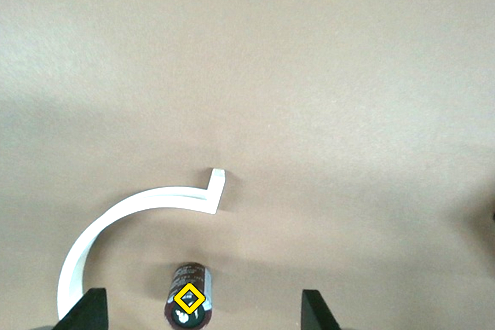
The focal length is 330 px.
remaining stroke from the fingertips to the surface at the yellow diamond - 3.4 cm
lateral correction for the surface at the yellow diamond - Left
